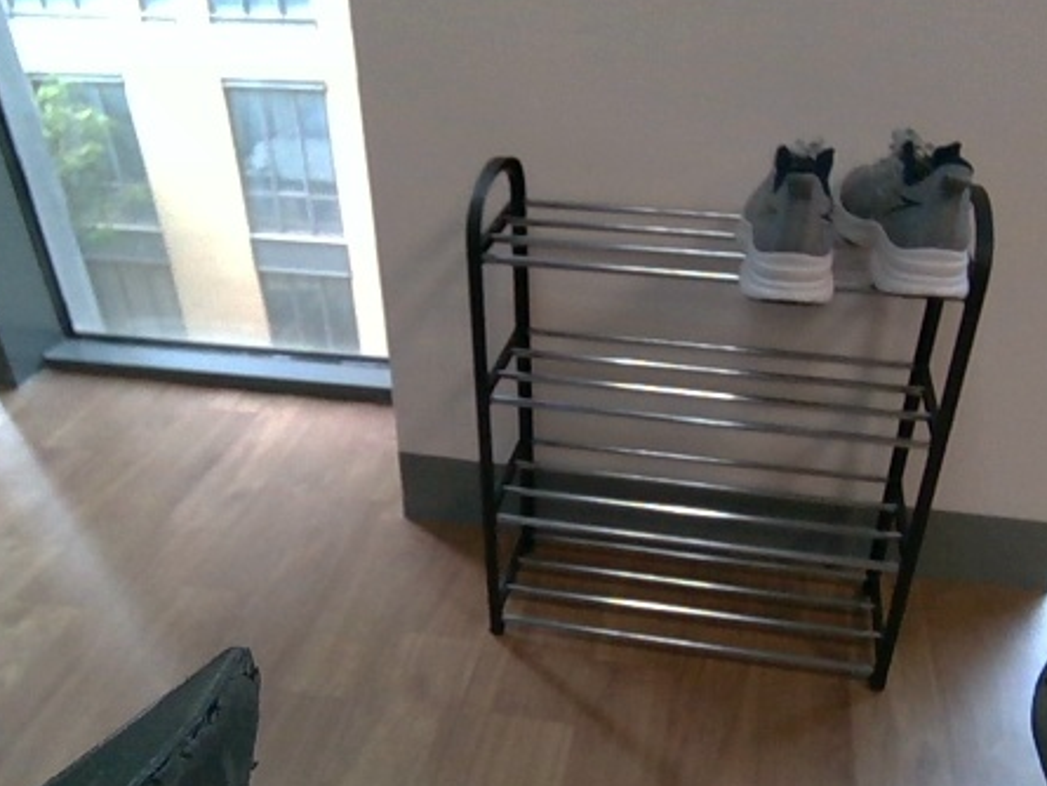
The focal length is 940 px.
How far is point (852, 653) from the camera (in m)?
1.15
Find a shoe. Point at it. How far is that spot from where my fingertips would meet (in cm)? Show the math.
Where the fingertips would meet: pixel (643, 680), depth ≈ 10.0 cm
Shoe: pixel (907, 210), depth ≈ 82.1 cm
Ahead = object depth - fingertip depth = 82.1 - 10.0 = 72.1 cm
Right of the fingertips ≈ 28.8 cm
Down from the fingertips ≈ -25.1 cm
Distance = √(ahead² + right² + down²) = √(72.1² + 28.8² + (-25.1)²) = 81.6 cm
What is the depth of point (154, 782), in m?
0.08
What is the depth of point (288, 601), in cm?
121.0
